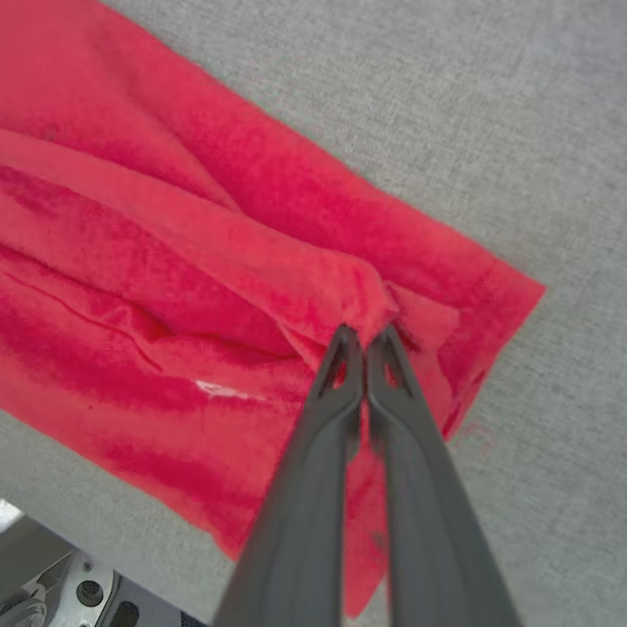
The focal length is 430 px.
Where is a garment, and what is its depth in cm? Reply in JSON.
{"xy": [91, 233], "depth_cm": 16.2}
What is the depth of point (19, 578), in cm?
34.8
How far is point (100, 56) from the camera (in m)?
0.157
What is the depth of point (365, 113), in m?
0.151
